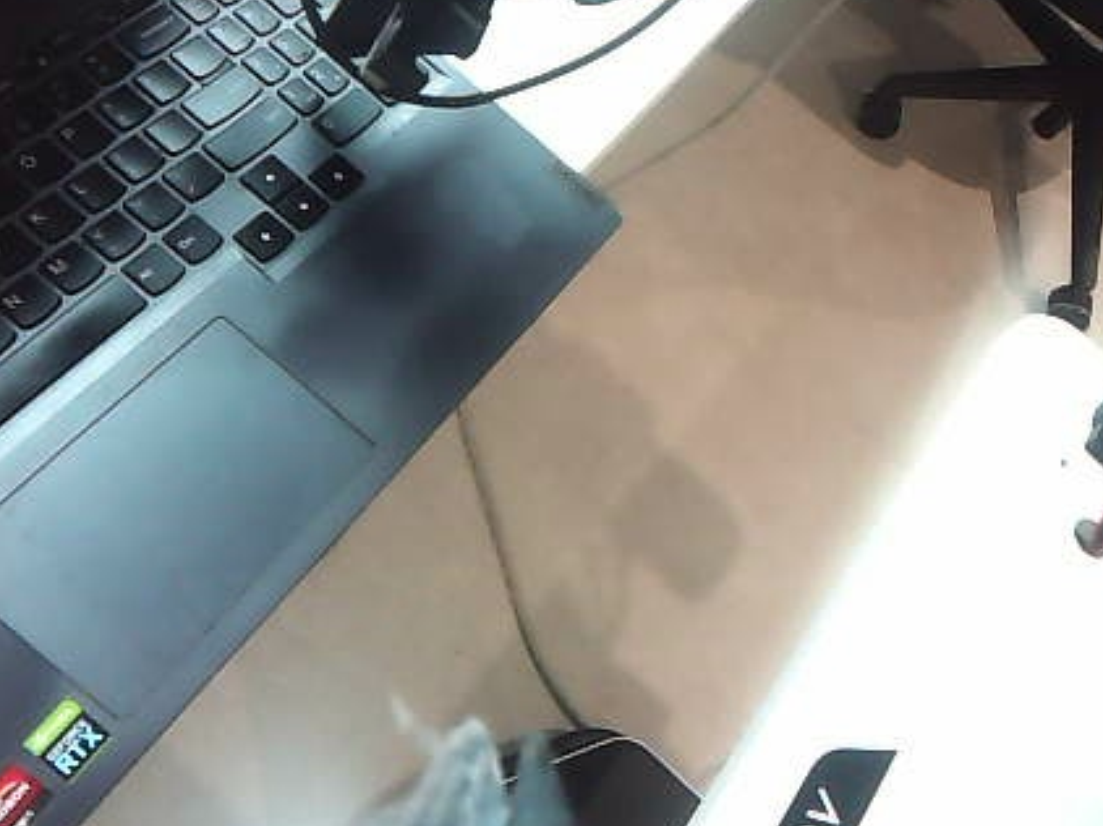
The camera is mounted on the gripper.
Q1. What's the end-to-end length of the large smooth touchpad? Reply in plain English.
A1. End to end, the large smooth touchpad spans about 11.8 cm.

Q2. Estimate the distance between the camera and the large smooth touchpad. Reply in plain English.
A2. The depth of the large smooth touchpad is 38.8 cm.

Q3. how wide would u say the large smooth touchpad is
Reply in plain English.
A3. Side to side, the width of the large smooth touchpad is about 7.5 cm.

